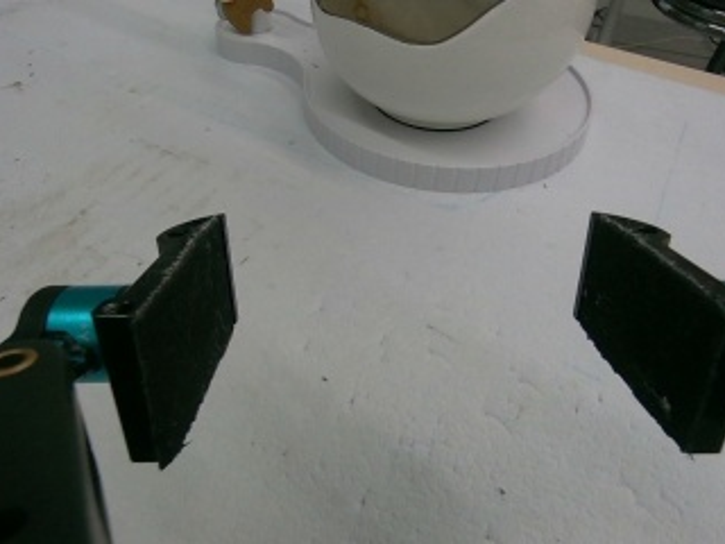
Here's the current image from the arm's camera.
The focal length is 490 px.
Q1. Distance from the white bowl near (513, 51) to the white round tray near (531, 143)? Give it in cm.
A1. 6.0

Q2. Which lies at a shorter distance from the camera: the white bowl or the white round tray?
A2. white bowl

